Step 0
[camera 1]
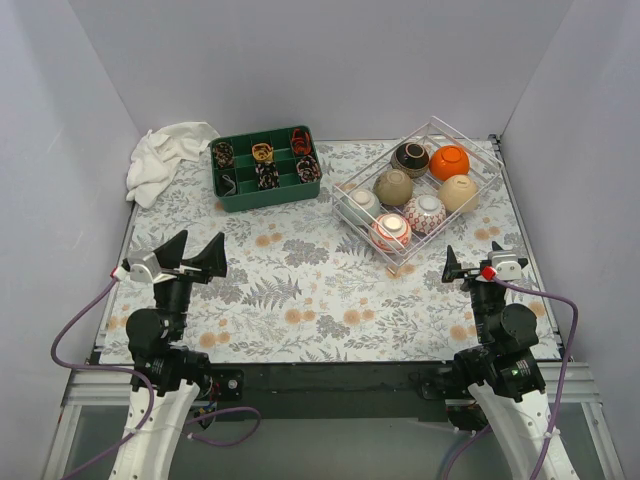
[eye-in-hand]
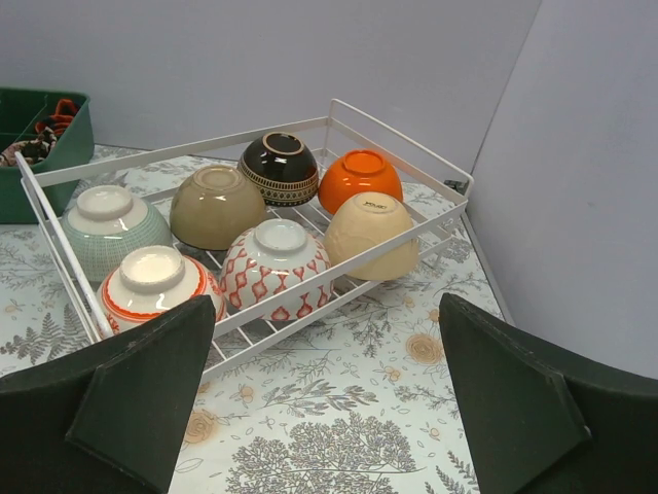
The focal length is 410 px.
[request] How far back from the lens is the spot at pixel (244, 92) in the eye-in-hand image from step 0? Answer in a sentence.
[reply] Measured from the camera, the spot at pixel (244, 92) in the eye-in-hand image from step 0 is 64.4 cm away.
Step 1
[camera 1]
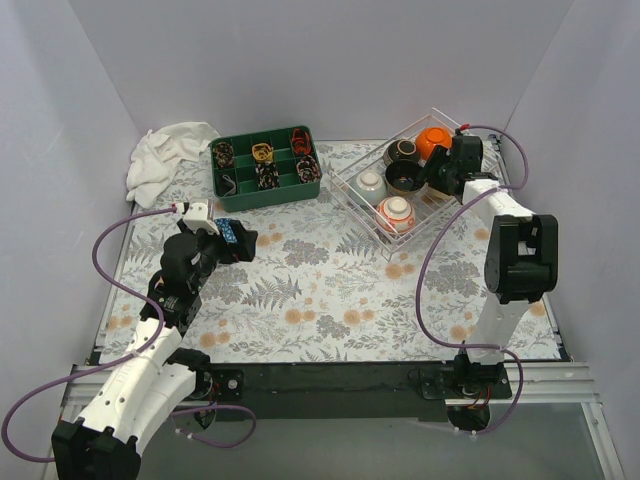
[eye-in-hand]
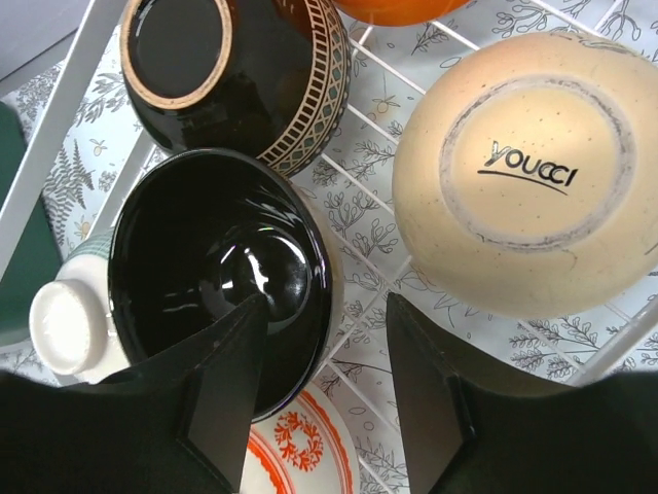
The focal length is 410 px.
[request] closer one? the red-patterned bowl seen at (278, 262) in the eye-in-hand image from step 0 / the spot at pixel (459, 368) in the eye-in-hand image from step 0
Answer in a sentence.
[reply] Between the red-patterned bowl seen at (278, 262) in the eye-in-hand image from step 0 and the spot at pixel (459, 368) in the eye-in-hand image from step 0, the one closer to the camera is the spot at pixel (459, 368) in the eye-in-hand image from step 0.
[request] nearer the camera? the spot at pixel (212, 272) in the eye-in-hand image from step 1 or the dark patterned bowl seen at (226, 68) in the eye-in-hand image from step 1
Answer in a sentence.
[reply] In the depth comparison of the spot at pixel (212, 272) in the eye-in-hand image from step 1 and the dark patterned bowl seen at (226, 68) in the eye-in-hand image from step 1, the closer one is the dark patterned bowl seen at (226, 68) in the eye-in-hand image from step 1.
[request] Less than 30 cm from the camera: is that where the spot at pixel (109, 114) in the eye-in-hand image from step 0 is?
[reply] No.
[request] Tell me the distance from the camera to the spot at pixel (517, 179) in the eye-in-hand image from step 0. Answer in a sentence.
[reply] The picture puts the spot at pixel (517, 179) in the eye-in-hand image from step 0 at a depth of 57.2 cm.
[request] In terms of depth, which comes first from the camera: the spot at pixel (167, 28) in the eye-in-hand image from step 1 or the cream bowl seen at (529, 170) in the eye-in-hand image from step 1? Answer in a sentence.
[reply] Checking the spot at pixel (167, 28) in the eye-in-hand image from step 1 against the cream bowl seen at (529, 170) in the eye-in-hand image from step 1, the one with less depth is the cream bowl seen at (529, 170) in the eye-in-hand image from step 1.
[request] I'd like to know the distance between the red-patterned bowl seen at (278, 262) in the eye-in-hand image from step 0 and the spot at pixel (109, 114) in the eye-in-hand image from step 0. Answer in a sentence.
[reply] A string stretched from the red-patterned bowl seen at (278, 262) in the eye-in-hand image from step 0 to the spot at pixel (109, 114) in the eye-in-hand image from step 0 would measure 49.9 cm.
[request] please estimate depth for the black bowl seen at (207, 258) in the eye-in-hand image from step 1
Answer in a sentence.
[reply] In camera coordinates, the black bowl seen at (207, 258) in the eye-in-hand image from step 1 has a depth of 20.5 cm.
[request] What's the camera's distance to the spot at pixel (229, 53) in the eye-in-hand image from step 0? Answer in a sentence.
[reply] The camera's distance to the spot at pixel (229, 53) in the eye-in-hand image from step 0 comes out to 60.5 cm.
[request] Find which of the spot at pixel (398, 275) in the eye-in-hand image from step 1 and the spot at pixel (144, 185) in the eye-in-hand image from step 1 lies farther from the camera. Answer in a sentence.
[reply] From the camera's viewpoint, the farther of the spot at pixel (398, 275) in the eye-in-hand image from step 1 and the spot at pixel (144, 185) in the eye-in-hand image from step 1 is the spot at pixel (398, 275) in the eye-in-hand image from step 1.
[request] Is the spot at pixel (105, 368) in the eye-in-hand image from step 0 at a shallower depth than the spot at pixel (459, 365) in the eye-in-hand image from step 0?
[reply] Yes.
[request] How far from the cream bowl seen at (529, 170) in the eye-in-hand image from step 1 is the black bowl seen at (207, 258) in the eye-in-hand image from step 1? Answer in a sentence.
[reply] The actual distance between the black bowl seen at (207, 258) in the eye-in-hand image from step 1 and the cream bowl seen at (529, 170) in the eye-in-hand image from step 1 is close to 15.2 cm.
